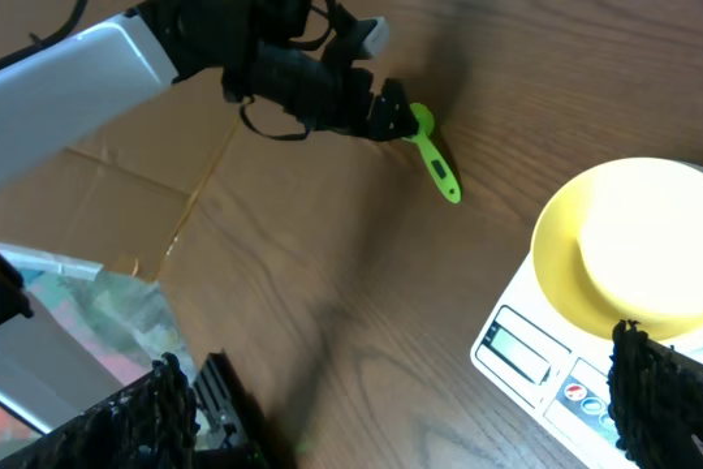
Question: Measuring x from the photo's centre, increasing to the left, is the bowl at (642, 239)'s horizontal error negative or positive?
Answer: negative

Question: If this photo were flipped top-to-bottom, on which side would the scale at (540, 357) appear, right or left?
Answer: right

